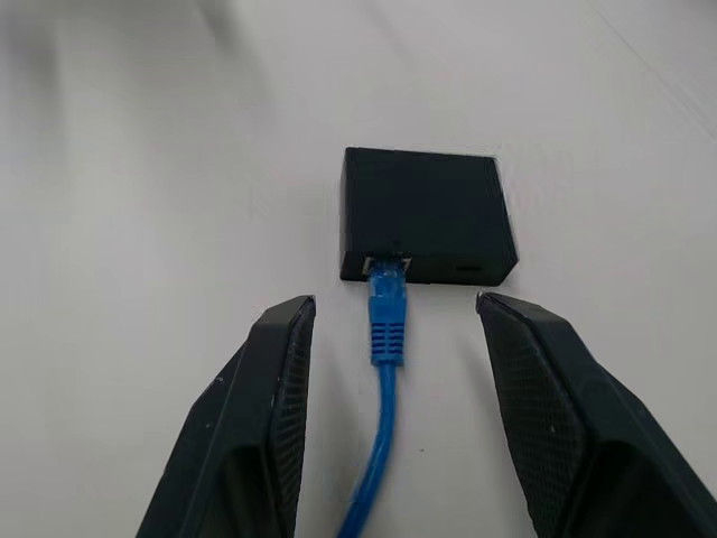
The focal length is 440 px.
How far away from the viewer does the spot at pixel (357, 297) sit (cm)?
About 14.3 centimeters
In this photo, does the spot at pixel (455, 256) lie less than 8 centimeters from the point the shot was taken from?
No
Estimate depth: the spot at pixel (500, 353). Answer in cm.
About 8.8 centimeters
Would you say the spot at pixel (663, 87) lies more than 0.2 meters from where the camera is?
Yes
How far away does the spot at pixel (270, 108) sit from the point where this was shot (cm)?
About 18.9 centimeters
